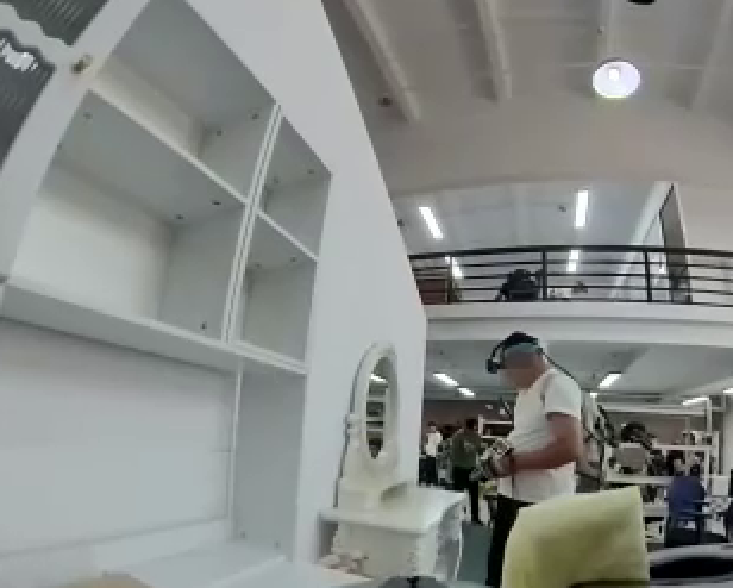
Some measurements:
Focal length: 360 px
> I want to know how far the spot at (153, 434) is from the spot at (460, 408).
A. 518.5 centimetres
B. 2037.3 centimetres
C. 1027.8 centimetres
A
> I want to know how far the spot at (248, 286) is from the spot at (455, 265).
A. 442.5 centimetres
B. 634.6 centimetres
A
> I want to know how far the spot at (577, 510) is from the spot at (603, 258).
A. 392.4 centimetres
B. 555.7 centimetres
B
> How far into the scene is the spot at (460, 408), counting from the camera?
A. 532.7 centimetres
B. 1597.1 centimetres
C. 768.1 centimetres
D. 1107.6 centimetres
A
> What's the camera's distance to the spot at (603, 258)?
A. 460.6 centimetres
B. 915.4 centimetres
A
